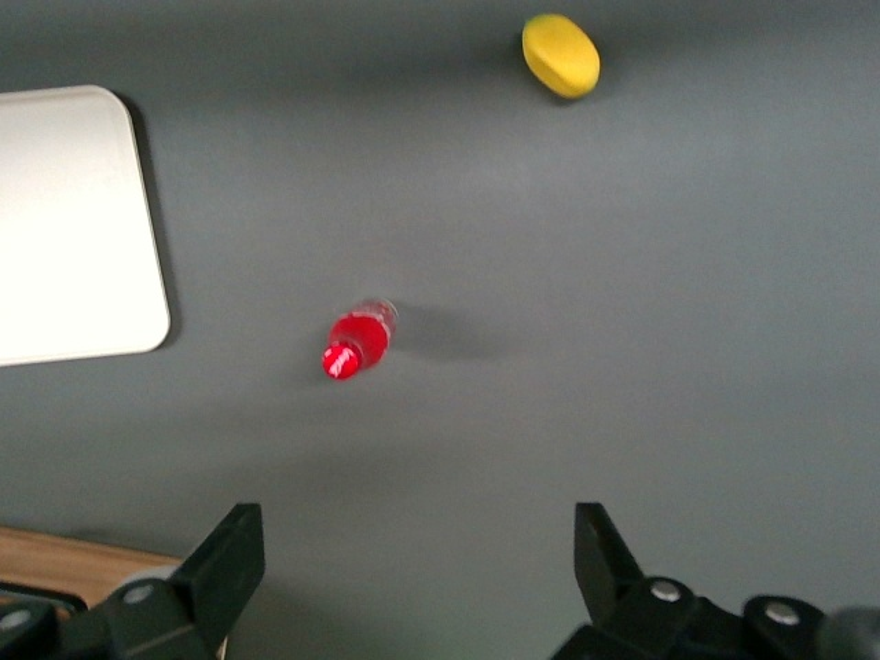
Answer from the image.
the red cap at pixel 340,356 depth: 39.0cm
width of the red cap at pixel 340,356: 2.7cm
